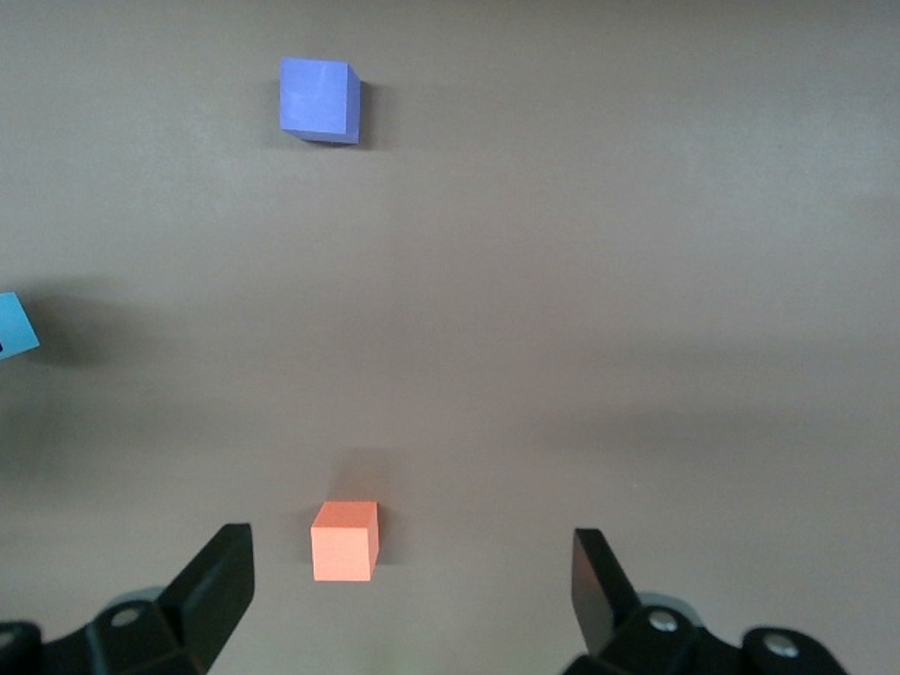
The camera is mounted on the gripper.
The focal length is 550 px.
In the wrist view, the vertical jog that puts the tool tip in line with the blue block at (319, 90) is 24 cm up.
To line the gripper up with the blue block at (319, 90), it needs to move 10 cm left.
